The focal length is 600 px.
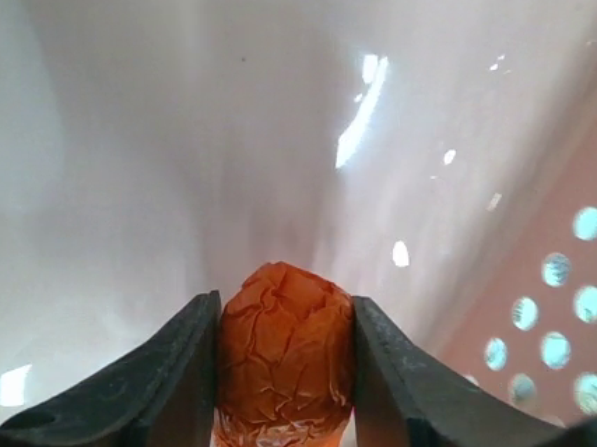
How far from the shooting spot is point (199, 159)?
159 millimetres

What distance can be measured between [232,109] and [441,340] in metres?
0.100

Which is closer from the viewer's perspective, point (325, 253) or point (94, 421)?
point (94, 421)

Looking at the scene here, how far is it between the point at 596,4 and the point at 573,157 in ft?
0.128

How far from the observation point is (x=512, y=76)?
0.522ft

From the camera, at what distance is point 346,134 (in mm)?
161

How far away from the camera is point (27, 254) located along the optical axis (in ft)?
0.539

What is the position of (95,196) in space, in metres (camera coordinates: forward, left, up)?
(0.159, 0.054, 0.007)

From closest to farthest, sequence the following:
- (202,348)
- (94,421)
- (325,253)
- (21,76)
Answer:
(94,421) → (202,348) → (21,76) → (325,253)

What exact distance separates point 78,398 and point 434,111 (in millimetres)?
116

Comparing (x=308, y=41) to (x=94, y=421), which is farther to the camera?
(x=308, y=41)

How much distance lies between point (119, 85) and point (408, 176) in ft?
0.264

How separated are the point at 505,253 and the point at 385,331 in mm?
82

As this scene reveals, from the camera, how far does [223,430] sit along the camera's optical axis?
13.5cm

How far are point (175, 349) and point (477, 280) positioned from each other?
115mm

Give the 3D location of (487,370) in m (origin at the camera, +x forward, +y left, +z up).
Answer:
(0.173, -0.055, -0.043)

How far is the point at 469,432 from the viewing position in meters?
0.067

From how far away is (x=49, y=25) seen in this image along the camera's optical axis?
0.139m

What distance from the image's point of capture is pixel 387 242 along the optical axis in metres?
0.177

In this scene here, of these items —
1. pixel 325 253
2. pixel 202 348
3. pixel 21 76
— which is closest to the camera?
pixel 202 348

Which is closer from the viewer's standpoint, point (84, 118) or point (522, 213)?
point (84, 118)

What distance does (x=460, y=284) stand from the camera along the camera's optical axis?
0.188 m

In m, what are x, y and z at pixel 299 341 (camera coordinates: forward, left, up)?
(0.127, 0.000, -0.025)
